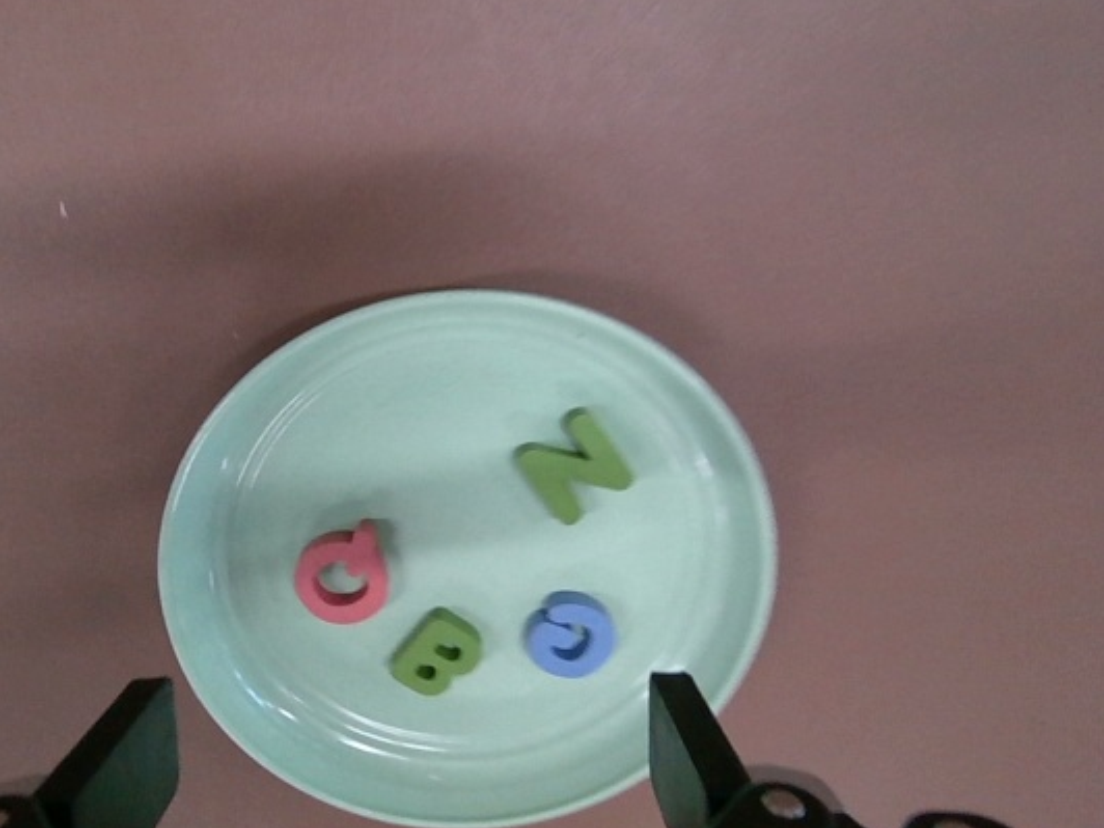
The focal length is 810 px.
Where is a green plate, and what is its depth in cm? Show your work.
Pixel: (389, 418)
Edges: (160, 559), (775, 559)
Span in the image = 775 − 160 = 615 px
Physical span ≈ 19.5 cm
Distance = focal length × physical span ÷ span in the image = 810 × 19.5 ÷ 615 = 25.7 cm
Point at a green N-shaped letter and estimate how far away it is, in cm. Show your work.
Pixel: (596, 463)
Edges: (538, 492), (609, 441)
Span in the image = √((609 − 538)² + (492 − 441)²) = 87 px
Physical span ≈ 2.9 cm
Distance = focal length × physical span ÷ span in the image = 810 × 2.9 ÷ 87 = 27.0 cm
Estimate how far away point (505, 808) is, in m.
0.29
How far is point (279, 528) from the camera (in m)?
0.27
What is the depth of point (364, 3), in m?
0.23
